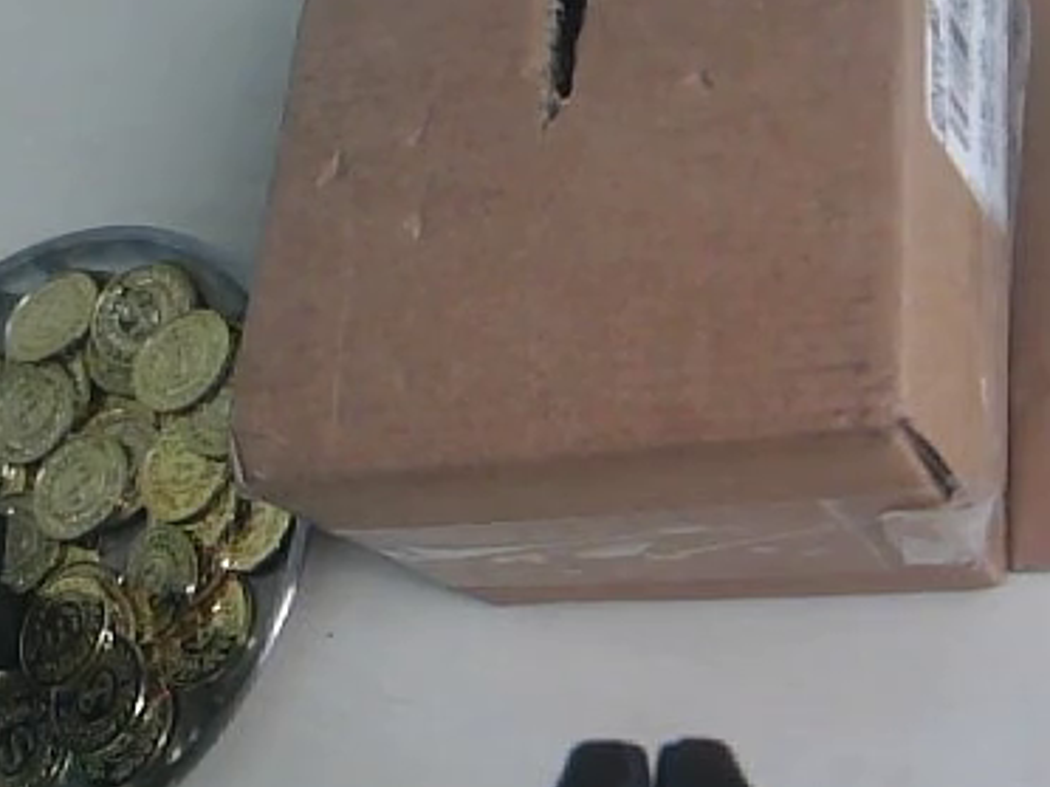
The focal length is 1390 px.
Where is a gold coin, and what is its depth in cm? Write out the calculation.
Position in the image: (49, 317)
Endpoints: (9, 351), (95, 287)
Apparent size = sqrt((95 - 9)**2 + (351 - 287)**2) = 107 px
True size ~ 3.5 cm
Depth = focal length * true size / apparent size = 1390 * 3.5 / 107 = 45.5 cm
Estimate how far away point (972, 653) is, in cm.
31.4
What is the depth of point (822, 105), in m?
0.248
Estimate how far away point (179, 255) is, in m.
0.438
